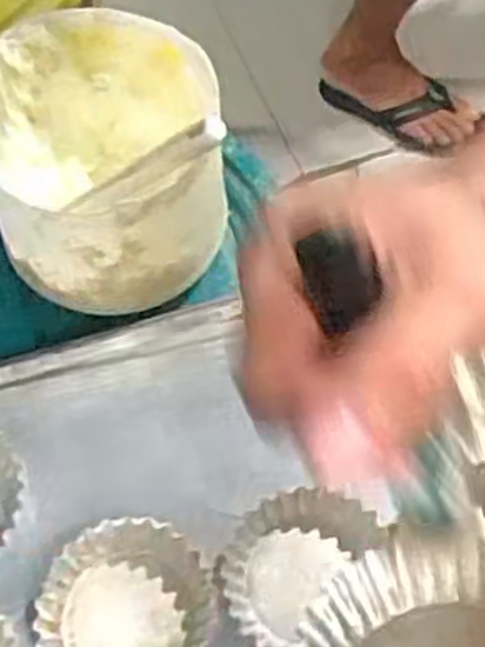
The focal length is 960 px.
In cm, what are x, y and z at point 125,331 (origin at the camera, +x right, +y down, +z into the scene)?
(-7.8, 0.4, 65.2)

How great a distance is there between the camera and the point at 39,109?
2.202 feet

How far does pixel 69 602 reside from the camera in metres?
0.579

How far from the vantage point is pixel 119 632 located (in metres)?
0.573

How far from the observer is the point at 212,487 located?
602mm

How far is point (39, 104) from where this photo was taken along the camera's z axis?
2.201 feet

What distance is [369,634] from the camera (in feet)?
1.318

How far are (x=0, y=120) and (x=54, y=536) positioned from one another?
0.270 metres

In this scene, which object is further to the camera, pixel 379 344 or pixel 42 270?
pixel 42 270

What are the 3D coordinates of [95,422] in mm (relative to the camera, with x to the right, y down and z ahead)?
(-92, 62, 620)

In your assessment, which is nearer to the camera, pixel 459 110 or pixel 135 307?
pixel 135 307

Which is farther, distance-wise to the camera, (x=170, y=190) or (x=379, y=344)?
(x=170, y=190)

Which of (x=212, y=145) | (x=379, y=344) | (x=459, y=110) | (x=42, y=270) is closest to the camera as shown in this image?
(x=379, y=344)

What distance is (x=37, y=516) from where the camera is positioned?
0.592m

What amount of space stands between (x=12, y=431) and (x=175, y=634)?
0.160m

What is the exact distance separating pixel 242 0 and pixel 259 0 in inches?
1.12

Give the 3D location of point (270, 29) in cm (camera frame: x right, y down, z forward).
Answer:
(4.8, -50.0, 160.7)

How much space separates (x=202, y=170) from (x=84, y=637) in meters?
0.279

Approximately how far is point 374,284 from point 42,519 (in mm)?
399

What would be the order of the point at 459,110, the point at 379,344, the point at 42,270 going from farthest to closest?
1. the point at 459,110
2. the point at 42,270
3. the point at 379,344

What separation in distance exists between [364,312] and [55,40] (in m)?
0.474

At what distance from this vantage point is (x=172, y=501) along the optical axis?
59.9 centimetres

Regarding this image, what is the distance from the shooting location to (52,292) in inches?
25.96
